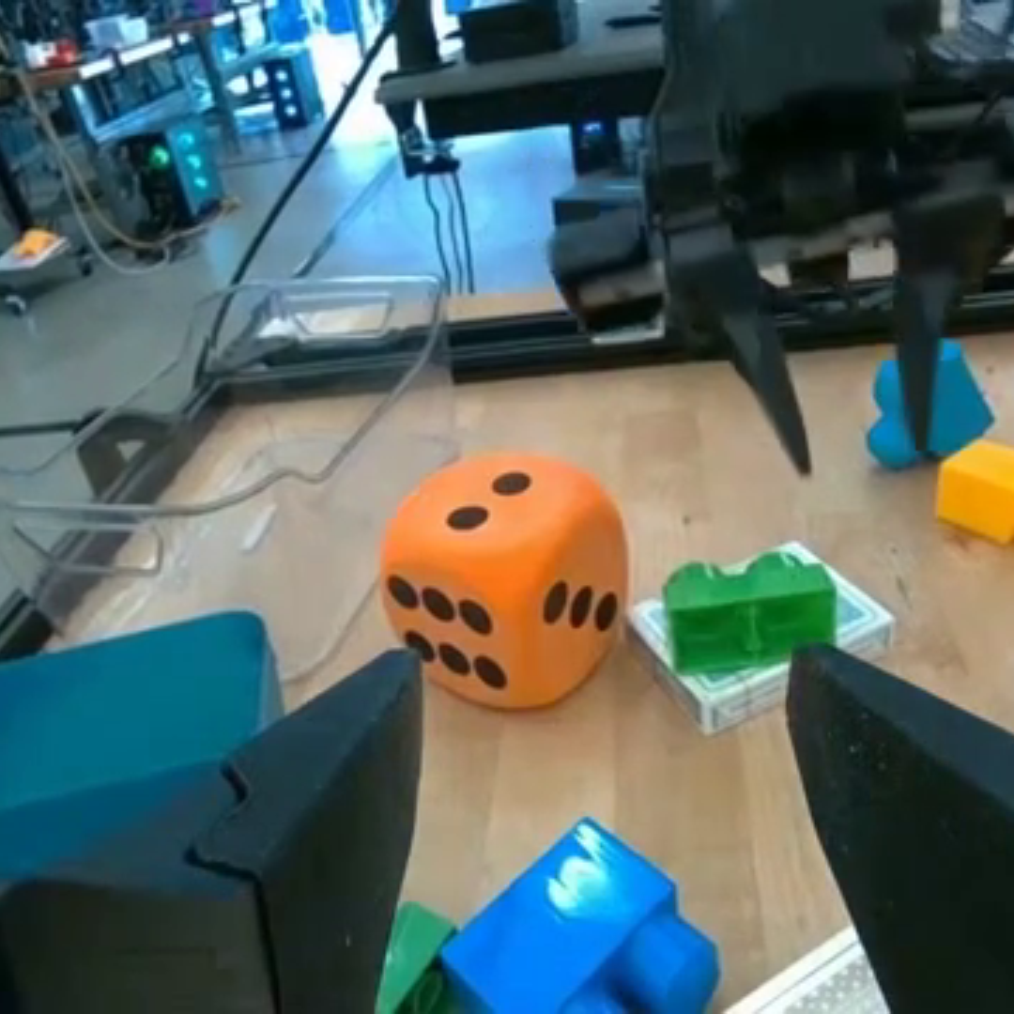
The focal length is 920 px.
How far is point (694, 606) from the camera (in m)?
0.349
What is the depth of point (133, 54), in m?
4.431
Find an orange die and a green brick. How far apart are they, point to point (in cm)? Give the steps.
Orange die: pixel (505, 547), depth: about 34.5 cm
Green brick: pixel (756, 609), depth: about 34.8 cm
Difference in the image plane: about 9.8 cm
Depth difference = 34.8 - 34.5 = 0.3 cm
Straight-line distance = sqrt(difference in the image plane^2 + depth difference^2) = sqrt(9.8^2 + 0.3^2) = 9.8 cm
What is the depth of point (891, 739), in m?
0.081
